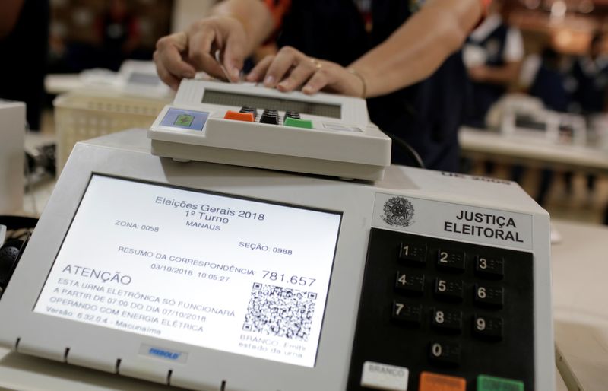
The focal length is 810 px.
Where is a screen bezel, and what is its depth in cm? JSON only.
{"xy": [202, 192], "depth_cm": 61.5}
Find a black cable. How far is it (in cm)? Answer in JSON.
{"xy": [406, 149], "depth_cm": 76.6}
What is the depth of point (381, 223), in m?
0.60
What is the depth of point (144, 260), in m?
0.59
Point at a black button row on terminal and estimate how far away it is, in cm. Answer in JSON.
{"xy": [448, 320], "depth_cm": 56.4}
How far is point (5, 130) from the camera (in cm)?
74.7
